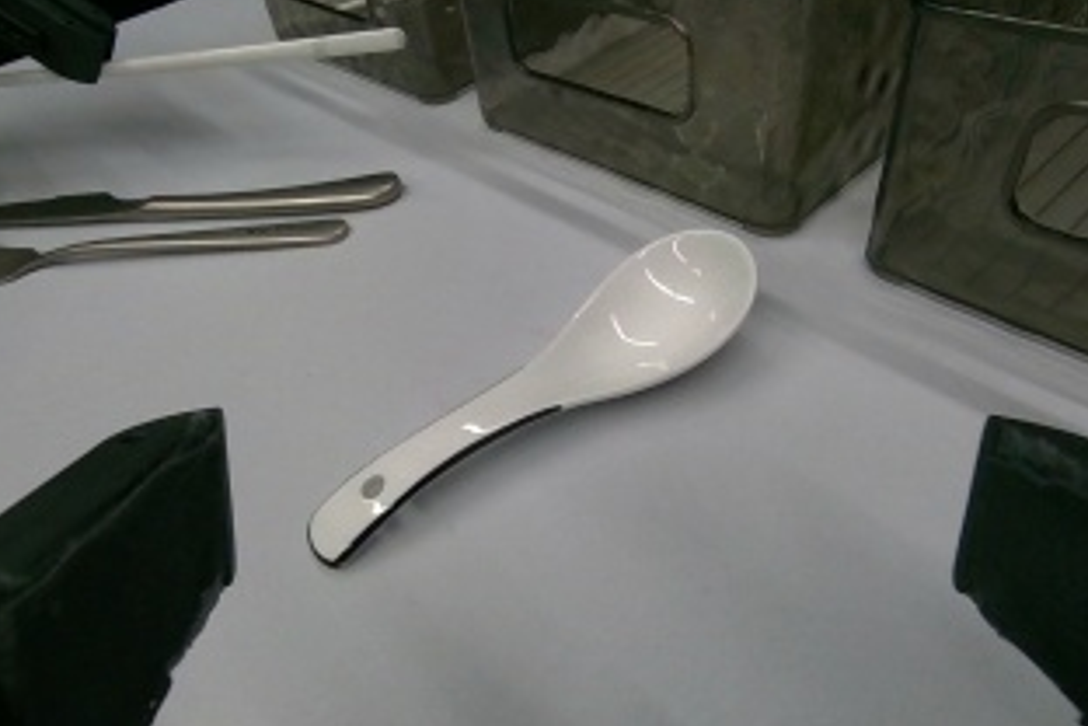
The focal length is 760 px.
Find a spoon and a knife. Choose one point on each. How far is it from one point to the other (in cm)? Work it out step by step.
Spoon: at (660, 315), depth ≈ 21.1 cm
Knife: at (364, 193), depth ≈ 29.0 cm
Gap across the image ≈ 11.2 cm
Depth gap = 29.0 − 21.1 = 7.9 cm
Distance = √(gap across the image² + depth gap²) = √(11.2² + 7.9²) = 13.7 cm
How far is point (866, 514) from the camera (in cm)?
16.6
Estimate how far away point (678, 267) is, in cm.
21.1
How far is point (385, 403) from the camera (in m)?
0.215
